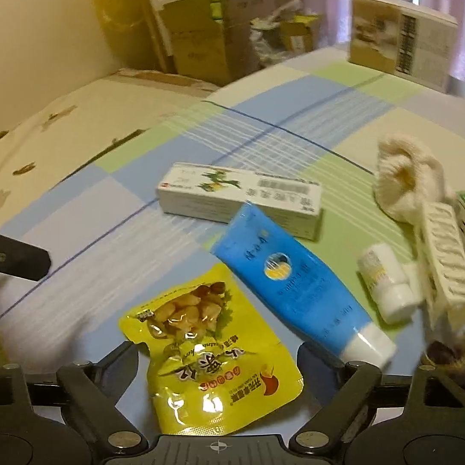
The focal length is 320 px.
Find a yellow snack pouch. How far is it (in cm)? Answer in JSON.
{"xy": [219, 371], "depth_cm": 15.0}
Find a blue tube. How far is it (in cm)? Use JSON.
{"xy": [288, 278], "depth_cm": 18.8}
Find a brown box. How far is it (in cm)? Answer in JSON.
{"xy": [210, 52], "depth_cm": 95.0}
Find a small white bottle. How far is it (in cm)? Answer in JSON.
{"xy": [386, 280], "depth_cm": 16.7}
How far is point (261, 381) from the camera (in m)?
0.15
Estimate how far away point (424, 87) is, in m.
0.38
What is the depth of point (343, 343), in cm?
15.0
